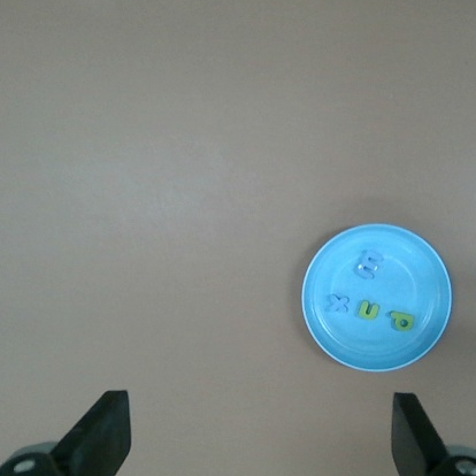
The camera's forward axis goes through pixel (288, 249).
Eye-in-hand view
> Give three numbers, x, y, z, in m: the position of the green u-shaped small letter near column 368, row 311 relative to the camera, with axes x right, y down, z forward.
(0.110, 0.084, 0.616)
